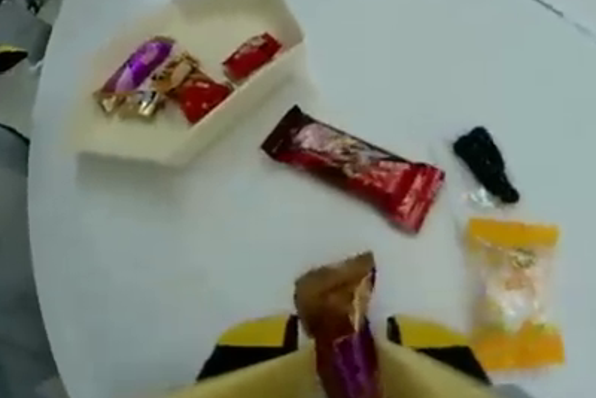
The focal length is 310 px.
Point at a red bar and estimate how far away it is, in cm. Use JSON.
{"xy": [353, 166], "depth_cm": 16.1}
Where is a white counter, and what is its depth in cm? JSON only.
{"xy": [470, 35], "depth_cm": 23.8}
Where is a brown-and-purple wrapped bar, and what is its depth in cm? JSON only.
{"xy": [347, 370], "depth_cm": 10.2}
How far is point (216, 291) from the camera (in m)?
0.14
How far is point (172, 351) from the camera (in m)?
0.13
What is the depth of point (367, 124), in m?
0.19
